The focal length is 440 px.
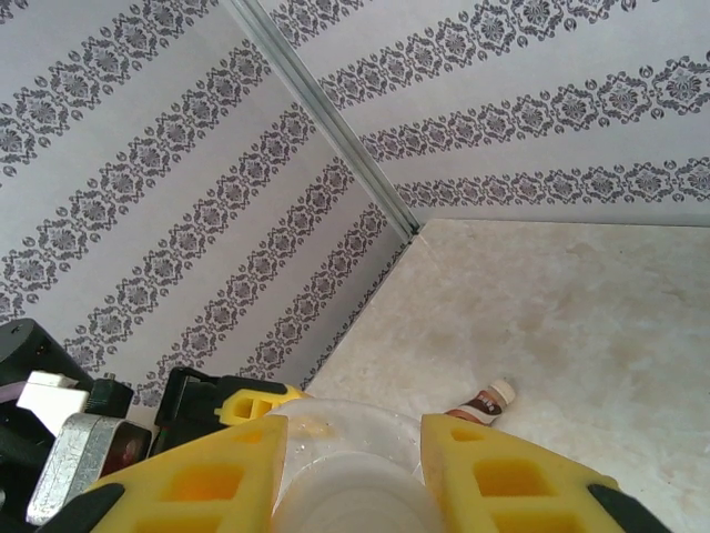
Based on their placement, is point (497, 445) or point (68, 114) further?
point (68, 114)

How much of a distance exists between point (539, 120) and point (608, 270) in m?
0.23

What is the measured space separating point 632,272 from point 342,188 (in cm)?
55.6

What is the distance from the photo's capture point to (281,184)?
841mm

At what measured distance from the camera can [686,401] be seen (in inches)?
17.85

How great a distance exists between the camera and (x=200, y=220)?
0.76m

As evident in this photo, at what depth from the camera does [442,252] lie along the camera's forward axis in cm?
87.0

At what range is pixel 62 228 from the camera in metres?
0.64

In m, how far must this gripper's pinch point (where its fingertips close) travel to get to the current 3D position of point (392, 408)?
0.62

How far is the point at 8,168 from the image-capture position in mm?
594

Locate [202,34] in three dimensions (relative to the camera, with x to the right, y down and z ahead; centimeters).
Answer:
(-25.6, -39.5, 72.4)

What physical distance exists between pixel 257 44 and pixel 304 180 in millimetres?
255

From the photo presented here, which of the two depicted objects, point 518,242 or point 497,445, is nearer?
point 497,445

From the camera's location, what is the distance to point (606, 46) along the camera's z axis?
0.48 metres

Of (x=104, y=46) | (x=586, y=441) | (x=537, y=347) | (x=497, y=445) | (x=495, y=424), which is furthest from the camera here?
(x=104, y=46)

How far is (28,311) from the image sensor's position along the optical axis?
2.044 ft

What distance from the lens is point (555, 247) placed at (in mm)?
701

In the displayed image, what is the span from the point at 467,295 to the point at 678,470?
38.1 cm

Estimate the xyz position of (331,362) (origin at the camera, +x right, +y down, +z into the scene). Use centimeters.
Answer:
(-4.7, 17.7, 84.7)

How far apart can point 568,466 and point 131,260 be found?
2.442 ft

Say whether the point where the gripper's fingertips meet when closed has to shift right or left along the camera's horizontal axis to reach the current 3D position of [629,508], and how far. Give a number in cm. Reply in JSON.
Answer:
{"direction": "right", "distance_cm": 3.6}

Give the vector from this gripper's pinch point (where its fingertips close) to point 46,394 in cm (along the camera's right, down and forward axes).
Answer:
(-13.7, 1.9, 9.8)

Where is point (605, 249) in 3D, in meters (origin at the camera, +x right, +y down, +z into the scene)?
(0.370, -0.032, 0.641)

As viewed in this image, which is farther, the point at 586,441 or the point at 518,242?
the point at 518,242

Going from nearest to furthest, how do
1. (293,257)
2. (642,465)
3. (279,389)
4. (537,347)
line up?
(279,389) → (642,465) → (537,347) → (293,257)

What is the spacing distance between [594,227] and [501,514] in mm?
724

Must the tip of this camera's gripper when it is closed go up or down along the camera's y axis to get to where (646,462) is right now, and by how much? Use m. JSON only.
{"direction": "down", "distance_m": 0.159}
